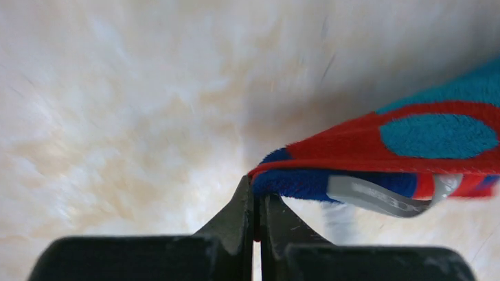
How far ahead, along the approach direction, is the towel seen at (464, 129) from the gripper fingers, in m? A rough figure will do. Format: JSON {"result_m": 0.02}
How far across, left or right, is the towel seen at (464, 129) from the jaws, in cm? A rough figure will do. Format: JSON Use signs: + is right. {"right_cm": 11}
